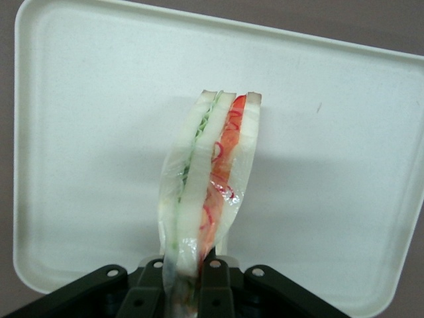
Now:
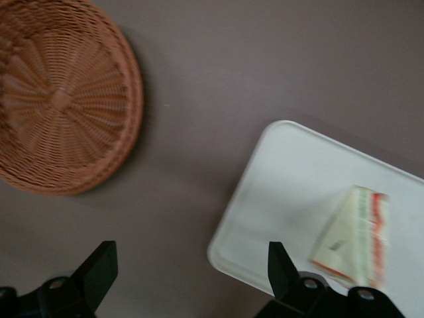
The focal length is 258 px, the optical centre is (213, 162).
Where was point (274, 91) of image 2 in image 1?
out of view
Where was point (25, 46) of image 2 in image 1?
out of view
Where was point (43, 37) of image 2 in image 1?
out of view
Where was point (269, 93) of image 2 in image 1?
out of view
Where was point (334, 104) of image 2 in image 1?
out of view
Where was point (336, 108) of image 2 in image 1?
out of view
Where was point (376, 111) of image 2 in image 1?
out of view
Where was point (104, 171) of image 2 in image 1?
out of view
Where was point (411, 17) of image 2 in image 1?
out of view
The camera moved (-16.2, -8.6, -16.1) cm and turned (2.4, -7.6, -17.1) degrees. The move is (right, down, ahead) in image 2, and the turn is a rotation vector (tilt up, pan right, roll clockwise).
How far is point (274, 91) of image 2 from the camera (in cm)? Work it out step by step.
Match in image 1: out of view, so can't triangulate
Depth by eye ≈ 38.3 cm
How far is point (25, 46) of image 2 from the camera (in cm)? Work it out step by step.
Match in image 1: out of view, so can't triangulate
Depth by eye ≈ 40.6 cm
